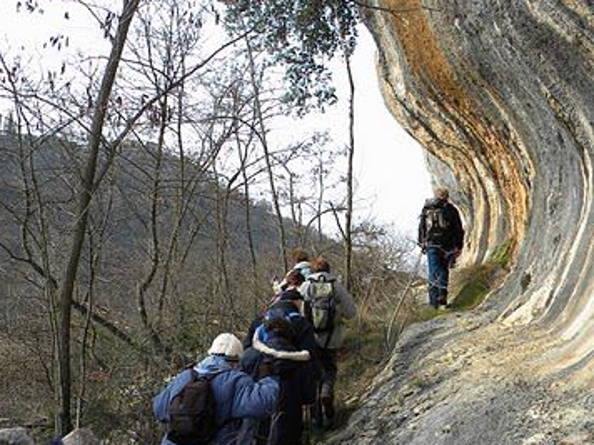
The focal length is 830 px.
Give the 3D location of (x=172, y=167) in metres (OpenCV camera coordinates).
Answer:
(-1.67, -0.74, 11.39)

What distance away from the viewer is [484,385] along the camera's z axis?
628 cm

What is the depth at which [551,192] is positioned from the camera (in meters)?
8.50

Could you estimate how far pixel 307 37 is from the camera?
1431 cm

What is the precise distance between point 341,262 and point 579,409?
1052 cm

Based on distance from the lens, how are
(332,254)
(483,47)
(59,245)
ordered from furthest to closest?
(332,254), (59,245), (483,47)

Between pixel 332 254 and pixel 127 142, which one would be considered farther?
pixel 332 254

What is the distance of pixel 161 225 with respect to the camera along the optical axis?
13.7 metres

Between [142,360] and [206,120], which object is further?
[142,360]

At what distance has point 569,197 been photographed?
7.95 metres

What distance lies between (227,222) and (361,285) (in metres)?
2.46

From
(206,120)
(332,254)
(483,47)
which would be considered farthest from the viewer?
(332,254)

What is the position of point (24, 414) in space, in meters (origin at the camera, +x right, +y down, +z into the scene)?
(-2.50, 1.77, 7.75)

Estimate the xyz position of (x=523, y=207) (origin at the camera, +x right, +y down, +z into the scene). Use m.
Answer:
(2.75, -0.18, 9.93)

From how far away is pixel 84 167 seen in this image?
6.81 metres

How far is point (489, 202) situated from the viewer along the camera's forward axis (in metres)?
11.4

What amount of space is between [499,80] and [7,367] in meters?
6.20

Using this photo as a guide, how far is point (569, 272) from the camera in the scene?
7.26m

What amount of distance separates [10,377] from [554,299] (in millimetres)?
5891

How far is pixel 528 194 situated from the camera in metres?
9.57

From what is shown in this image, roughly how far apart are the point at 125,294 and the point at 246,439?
694 cm

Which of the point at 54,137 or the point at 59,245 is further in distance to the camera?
the point at 59,245

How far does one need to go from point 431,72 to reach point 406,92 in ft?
4.82
